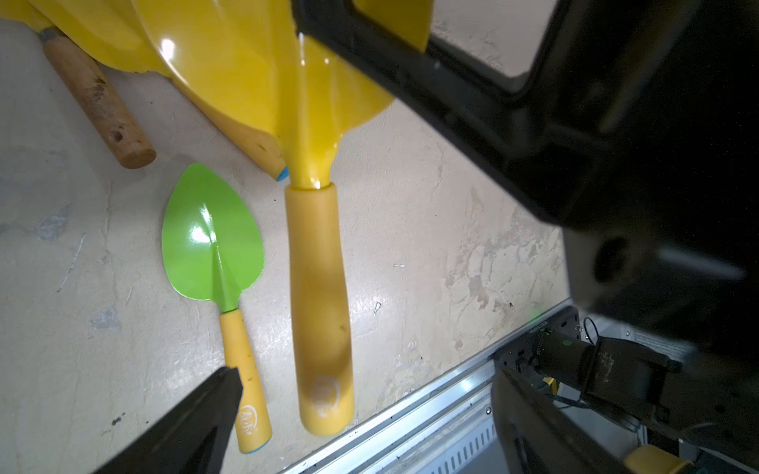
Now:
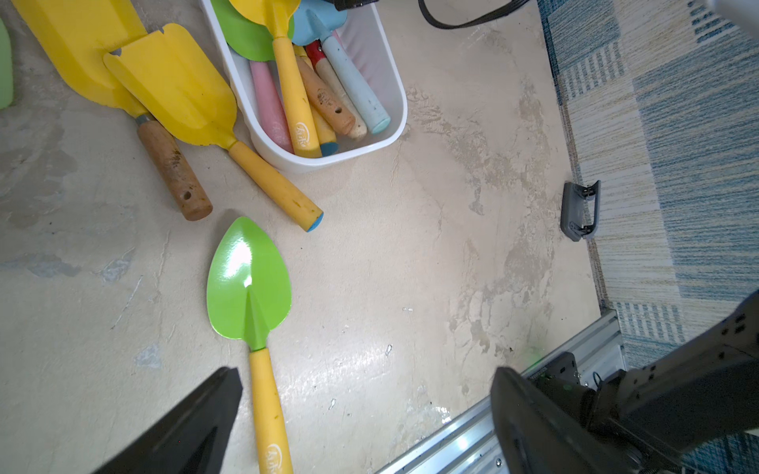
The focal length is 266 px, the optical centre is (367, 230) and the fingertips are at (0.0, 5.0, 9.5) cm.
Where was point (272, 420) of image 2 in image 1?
[246, 382]
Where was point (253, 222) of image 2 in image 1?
[210, 170]
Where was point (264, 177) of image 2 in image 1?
[219, 115]
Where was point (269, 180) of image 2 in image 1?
[226, 119]
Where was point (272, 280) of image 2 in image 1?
[241, 237]
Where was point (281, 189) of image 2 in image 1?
[241, 130]
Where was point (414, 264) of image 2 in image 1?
[408, 216]
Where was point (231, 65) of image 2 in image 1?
out of view
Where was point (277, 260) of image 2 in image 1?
[245, 214]
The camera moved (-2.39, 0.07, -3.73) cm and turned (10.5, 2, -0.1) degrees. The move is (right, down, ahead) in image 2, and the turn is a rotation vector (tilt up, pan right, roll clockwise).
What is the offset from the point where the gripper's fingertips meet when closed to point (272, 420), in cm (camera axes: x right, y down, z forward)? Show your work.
Match in image 1: (246, 382)
Lens distortion: small
With the camera's turn undone = (246, 382) rotated by (-10.5, -2, 0.1) degrees = (216, 459)
Disparity in x = 216 - 272 = -56 px
Pixels from centre = 216 - 367 = -151 px
Depth = (focal length * move right - pixels from centre * move ahead) / disparity = (266 * (-2.39) - (-151) * (-3.73)) / (-56) = (-635.74 - 563.23) / (-56) = -1198.97 / (-56) = 21.4 cm
Right of the camera: about -7.6 cm
Down from the camera: about 14.4 cm
From the fingertips = (right, down, depth) - fingertips = (-7.6, 14.4, 21.4) - (0.0, 5.0, 9.5) = (-7.6, 9.4, 11.9) cm
Between the fingers? no
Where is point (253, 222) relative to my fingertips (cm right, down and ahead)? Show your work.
Match in image 1: (210, 170)
Lens distortion: small
With the camera's turn undone = (210, 170) rotated by (-10.5, -2, 0.1) degrees = (201, 219)
Disparity in x = 201 - 253 = -52 px
Pixels from centre = 201 - 367 = -166 px
Depth = (focal length * move right - pixels from centre * move ahead) / disparity = (266 * (-2.39) - (-166) * (-3.73)) / (-52) = (-635.74 - 619.18) / (-52) = -1254.92 / (-52) = 24.1 cm
Right of the camera = (x - centre x) * depth / focal length = (253 - 367) * 24.1 / 266 = -10.3 cm
Down from the camera = (y - centre y) * depth / focal length = (222 - 230) * 24.1 / 266 = -0.7 cm
From the fingertips = (right, down, depth) - fingertips = (-10.3, -0.7, 24.1) - (0.0, 5.0, 9.5) = (-10.3, -5.7, 14.6) cm
Between the fingers? no
